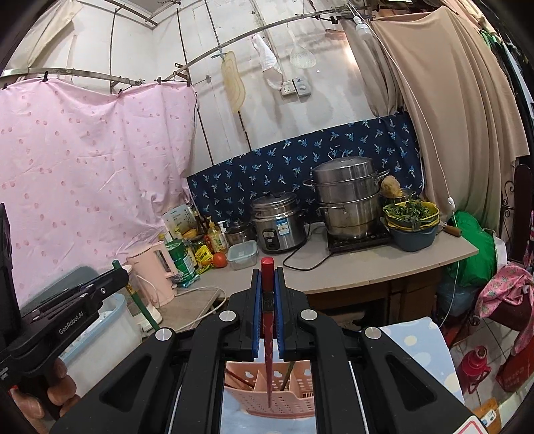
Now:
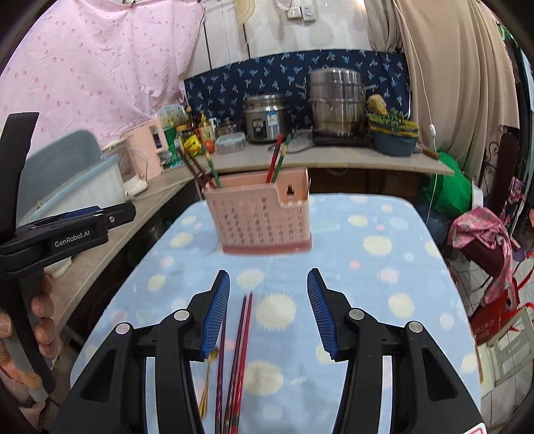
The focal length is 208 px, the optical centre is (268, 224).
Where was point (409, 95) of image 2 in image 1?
[420, 162]
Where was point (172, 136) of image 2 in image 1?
[180, 254]
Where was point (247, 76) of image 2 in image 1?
[250, 171]
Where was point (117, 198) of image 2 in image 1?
[132, 342]
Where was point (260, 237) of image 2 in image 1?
[281, 410]
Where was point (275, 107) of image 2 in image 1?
[285, 214]
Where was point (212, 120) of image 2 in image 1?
[221, 223]
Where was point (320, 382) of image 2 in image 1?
out of view
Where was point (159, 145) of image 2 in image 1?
[167, 270]
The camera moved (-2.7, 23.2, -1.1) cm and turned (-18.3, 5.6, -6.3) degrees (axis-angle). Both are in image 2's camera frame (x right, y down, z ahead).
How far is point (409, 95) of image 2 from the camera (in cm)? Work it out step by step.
In image 1: (420, 162)
Lens distortion: too large to triangulate
Estimated depth ~ 80.3 cm
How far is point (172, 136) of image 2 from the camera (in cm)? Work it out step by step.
In image 1: (180, 254)
Lens distortion: too large to triangulate
Estimated depth ~ 85.2 cm
